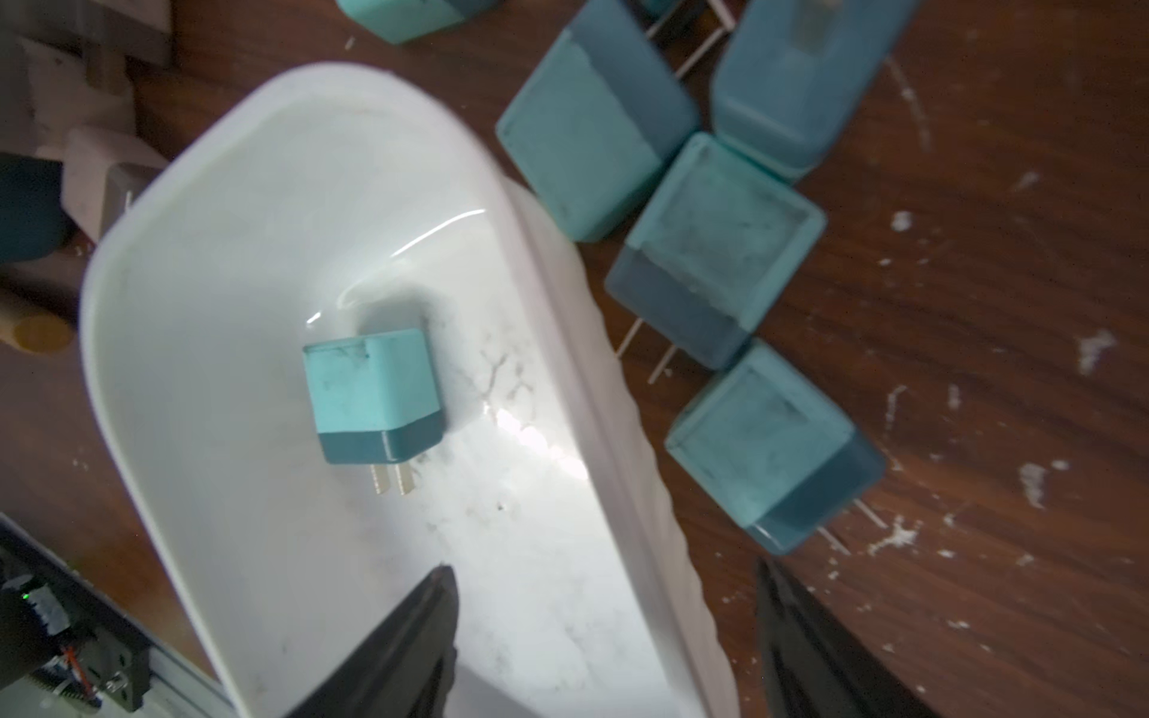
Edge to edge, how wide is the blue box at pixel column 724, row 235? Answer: 40 mm.
